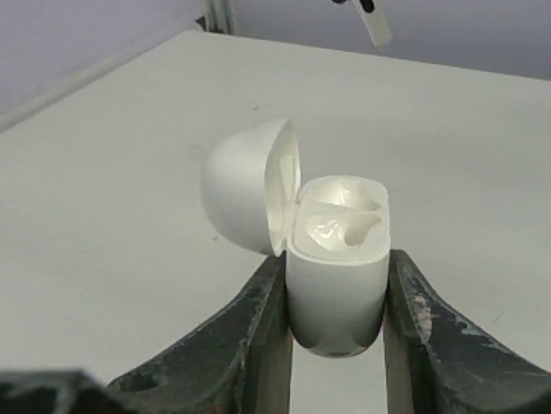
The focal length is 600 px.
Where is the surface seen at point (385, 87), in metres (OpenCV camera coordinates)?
(0.129, -0.139, 0.682)

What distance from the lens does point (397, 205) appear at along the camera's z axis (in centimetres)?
50.3

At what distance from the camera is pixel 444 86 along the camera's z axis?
0.67 meters

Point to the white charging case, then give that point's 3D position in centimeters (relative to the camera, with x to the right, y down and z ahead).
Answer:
[339,240], at (1.3, 0.7, 11.7)

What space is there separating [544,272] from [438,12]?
0.46 meters

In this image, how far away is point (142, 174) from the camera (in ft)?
1.94

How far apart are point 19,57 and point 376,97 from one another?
406 mm

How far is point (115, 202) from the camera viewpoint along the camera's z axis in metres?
0.56

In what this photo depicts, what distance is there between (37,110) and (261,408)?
71.3 centimetres

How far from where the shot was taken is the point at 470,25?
74.3cm

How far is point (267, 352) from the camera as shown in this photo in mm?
92

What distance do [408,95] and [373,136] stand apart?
0.324 ft

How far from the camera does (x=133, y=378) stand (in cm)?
8.1

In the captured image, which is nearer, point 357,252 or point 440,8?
point 357,252

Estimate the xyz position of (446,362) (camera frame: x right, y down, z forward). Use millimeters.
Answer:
(23, 21, 80)

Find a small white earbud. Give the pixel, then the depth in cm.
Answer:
[370,16], 15.7 cm

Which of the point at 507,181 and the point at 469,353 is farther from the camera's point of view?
the point at 507,181

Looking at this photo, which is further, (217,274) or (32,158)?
(32,158)

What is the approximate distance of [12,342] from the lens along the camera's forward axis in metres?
0.43
